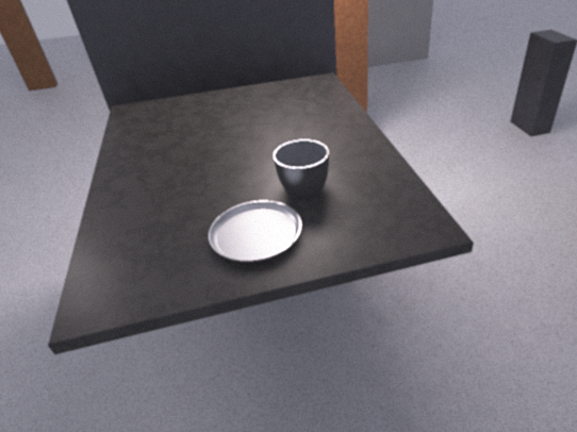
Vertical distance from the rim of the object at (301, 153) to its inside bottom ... 8.5 centimetres
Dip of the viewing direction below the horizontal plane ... 38 degrees
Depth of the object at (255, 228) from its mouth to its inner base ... 1.3 centimetres
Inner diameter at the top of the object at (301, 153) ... 11.6 centimetres
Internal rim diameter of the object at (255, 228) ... 17.9 centimetres
